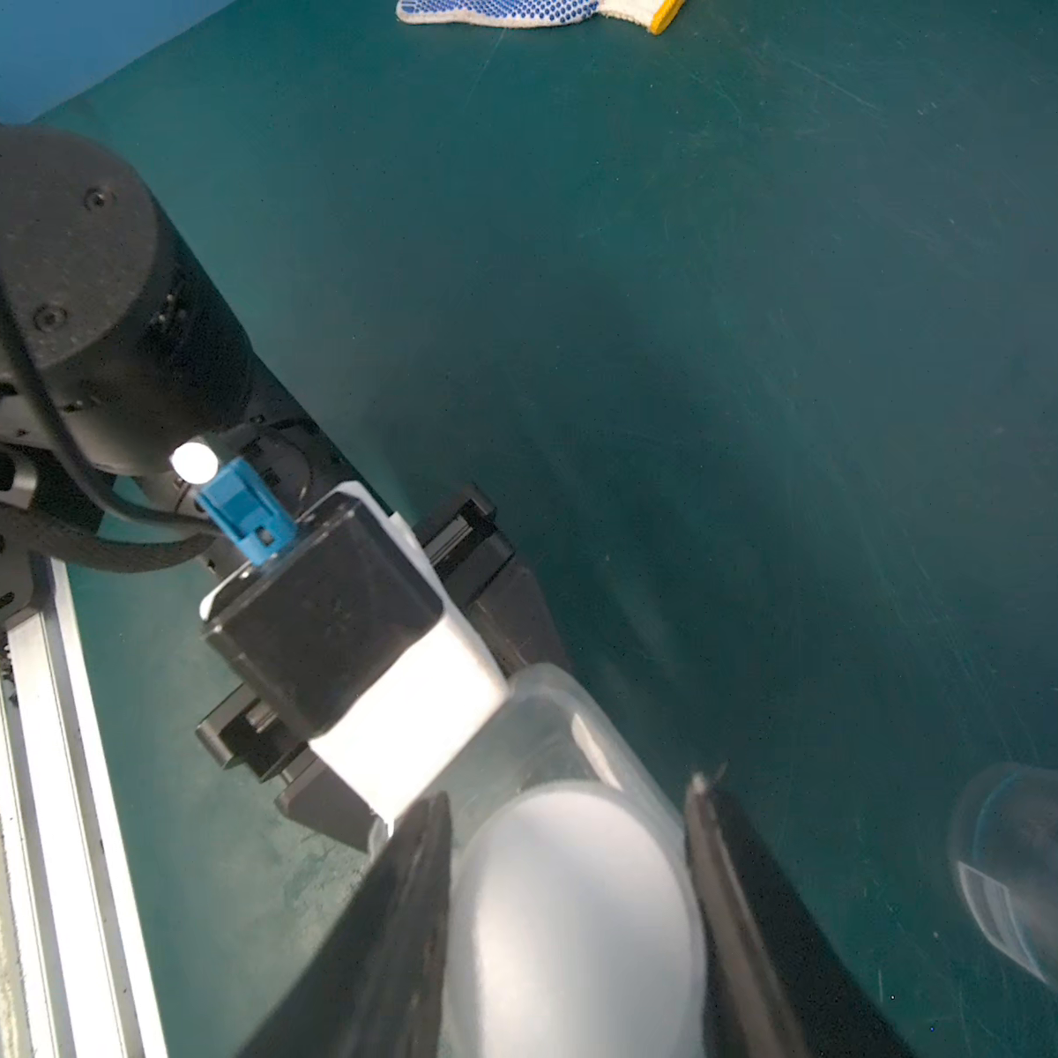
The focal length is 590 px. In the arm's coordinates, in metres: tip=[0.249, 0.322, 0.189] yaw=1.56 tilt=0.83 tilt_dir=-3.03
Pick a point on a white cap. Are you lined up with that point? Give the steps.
White cap: at (574, 915)
Spot straight below the gripper: (553, 834)
Offset right in the image ≈ 0.005 m
Offset up in the image ≈ -0.007 m
Image right, in the arm's axes = (cos(yaw), sin(yaw)) = (cos(1.56), sin(1.56)) = (0.011, 1.000)
Image up, in the arm's axes = (-sin(yaw), cos(yaw)) = (-1.000, 0.011)
Move = offset right * image right + offset up * image up = 0.005 * (0.011, 1.000) + (-0.007) * (-1.000, 0.011) = (0.007, 0.005) m
New position = tip + move = (0.249, 0.322) + (0.007, 0.005) = (0.256, 0.327) m
Distance to move = sqrt(0.007^2 + 0.005^2) = 0.009 m
Lined up (within 0.02 m)? 0.009 < 0.02, so yes
